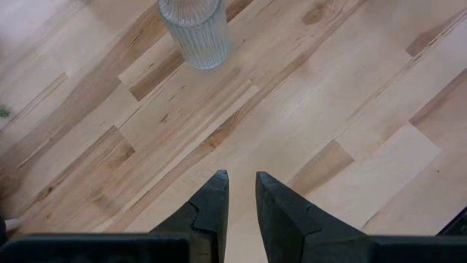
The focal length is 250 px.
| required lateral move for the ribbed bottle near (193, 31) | left |
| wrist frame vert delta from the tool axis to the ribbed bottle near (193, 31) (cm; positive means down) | -7.1 |
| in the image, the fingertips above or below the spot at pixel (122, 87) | below |
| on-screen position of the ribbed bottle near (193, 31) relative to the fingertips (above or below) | above |
